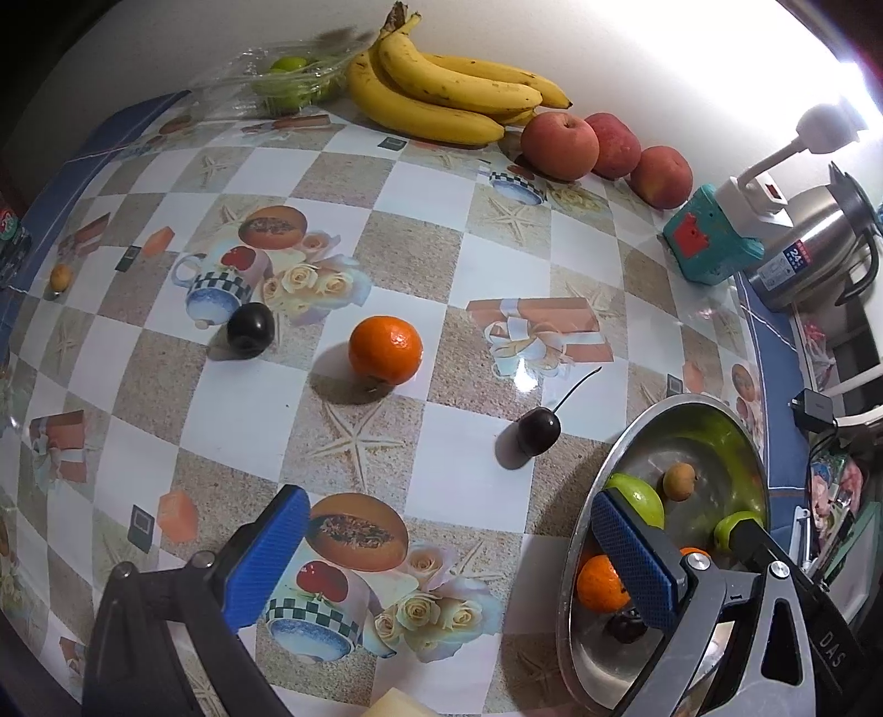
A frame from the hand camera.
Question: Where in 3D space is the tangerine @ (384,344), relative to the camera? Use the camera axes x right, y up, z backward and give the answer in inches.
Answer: [-1.1, 0.8, -6.0]

